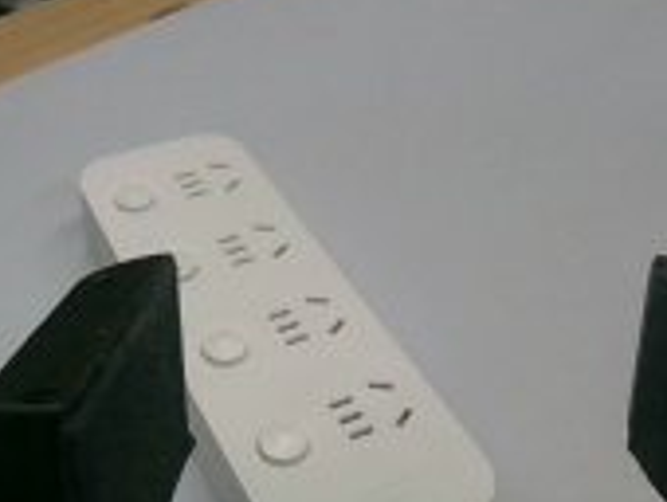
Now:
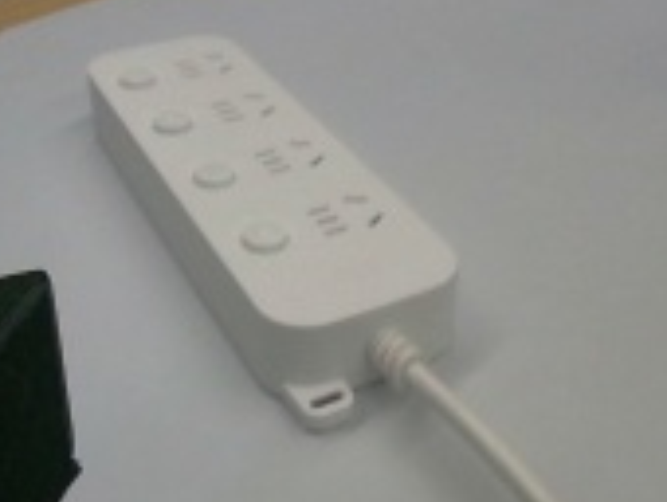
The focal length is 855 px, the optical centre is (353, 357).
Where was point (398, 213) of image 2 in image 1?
[428, 407]
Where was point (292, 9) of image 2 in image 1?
[298, 67]
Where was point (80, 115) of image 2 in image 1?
[71, 216]
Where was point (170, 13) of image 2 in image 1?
[166, 70]
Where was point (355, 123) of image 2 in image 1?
[369, 231]
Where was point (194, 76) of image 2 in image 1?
[197, 196]
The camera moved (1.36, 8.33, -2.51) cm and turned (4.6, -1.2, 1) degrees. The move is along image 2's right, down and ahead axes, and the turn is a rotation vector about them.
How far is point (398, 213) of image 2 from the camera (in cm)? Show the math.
Match in image 1: (428, 407)
Lens distortion: small
Corrected for the turn = (428, 407) rotated by (-4.6, 1.2, -1) degrees = (448, 475)
Disparity in y = 475 - 213 = 262 px
Pixels from centre = 475 - 357 = 118 px
Depth = (focal length * move down - pixels from centre * move ahead) / disparity = (855 * 8.33 - 118 * (-2.51)) / 262 = (7122.15 - (-296.18)) / 262 = 7418.33 / 262 = 28.3 cm
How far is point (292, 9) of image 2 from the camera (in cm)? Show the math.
Match in image 1: (298, 67)
Lens distortion: small
Corrected for the turn = (298, 67) rotated by (-4.6, 1.2, -1) degrees = (313, 143)
Disparity in y = 143 - 9 = 134 px
Pixels from centre = 143 - 357 = -214 px
Depth = (focal length * move down - pixels from centre * move ahead) / disparity = (855 * 8.33 - (-214) * (-2.51)) / 134 = (7122.15 - 537.14) / 134 = 6585.01 / 134 = 49.1 cm
